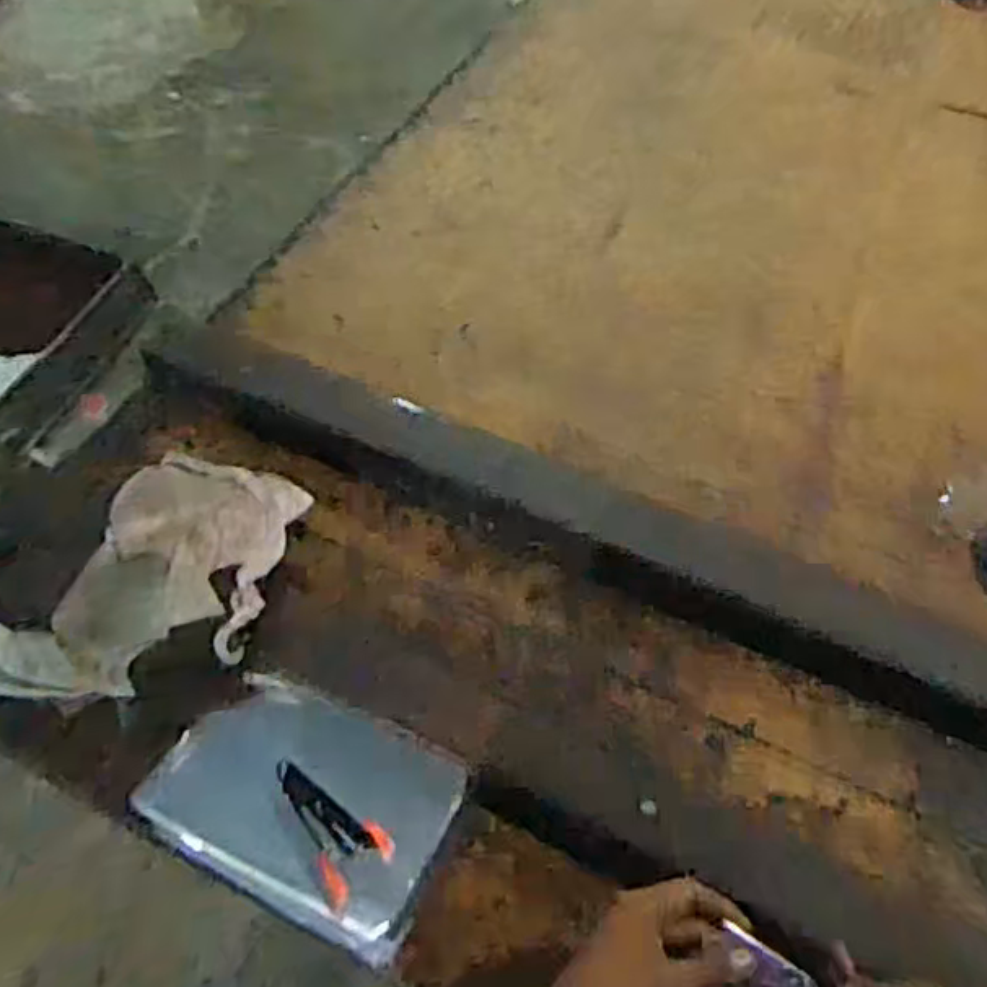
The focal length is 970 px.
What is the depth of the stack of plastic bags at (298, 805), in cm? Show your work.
Opposite edges: (149, 769), (412, 919)
Actual size ≈ 21.0 cm
Size in pixels = √((412 - 149)² + (919 - 769)²) = 303 px
Depth = focal length × actual size / size in pixels = 970 × 21.0 / 303 = 67.2 cm
